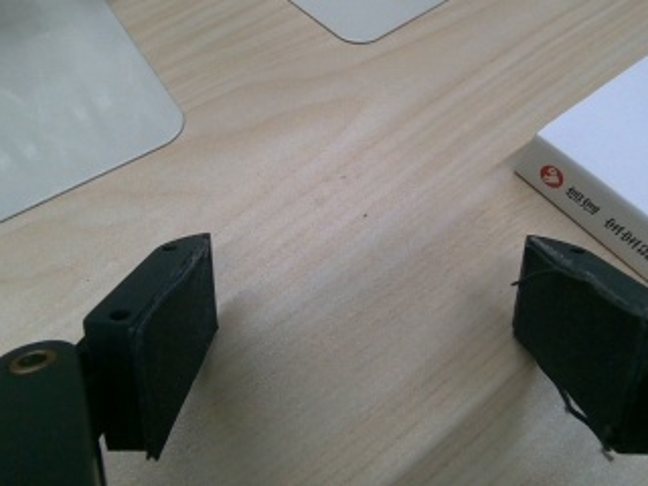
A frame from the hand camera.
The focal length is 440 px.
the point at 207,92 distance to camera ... 0.145 m
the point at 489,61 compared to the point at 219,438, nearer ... the point at 219,438
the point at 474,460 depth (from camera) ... 0.091 m
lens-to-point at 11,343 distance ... 0.105 m
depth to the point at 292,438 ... 0.094 m
